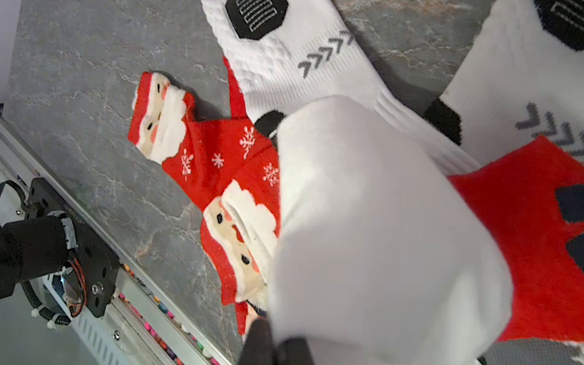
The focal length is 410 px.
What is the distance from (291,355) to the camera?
0.086 m

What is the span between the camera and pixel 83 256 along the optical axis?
0.462 meters

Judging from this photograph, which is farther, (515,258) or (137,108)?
(137,108)

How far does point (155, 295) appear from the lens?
0.414 meters

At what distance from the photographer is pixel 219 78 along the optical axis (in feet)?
1.104

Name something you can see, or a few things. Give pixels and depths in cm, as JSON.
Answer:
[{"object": "red sock", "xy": [579, 264], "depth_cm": 18.9}]

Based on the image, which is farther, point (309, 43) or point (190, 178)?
point (190, 178)

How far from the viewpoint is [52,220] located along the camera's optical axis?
461 mm

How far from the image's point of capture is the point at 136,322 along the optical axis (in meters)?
0.434

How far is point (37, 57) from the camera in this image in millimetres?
509

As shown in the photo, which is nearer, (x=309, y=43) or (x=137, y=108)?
(x=309, y=43)

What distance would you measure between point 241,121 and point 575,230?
0.216 metres

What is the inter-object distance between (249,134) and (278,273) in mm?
226

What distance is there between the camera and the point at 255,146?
306 millimetres

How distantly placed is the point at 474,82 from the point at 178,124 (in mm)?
241

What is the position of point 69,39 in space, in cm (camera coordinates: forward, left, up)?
(46.3, 27.2, 16.3)

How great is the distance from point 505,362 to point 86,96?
448 mm

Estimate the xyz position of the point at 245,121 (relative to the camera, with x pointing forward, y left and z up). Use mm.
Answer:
(314, 37, 46)
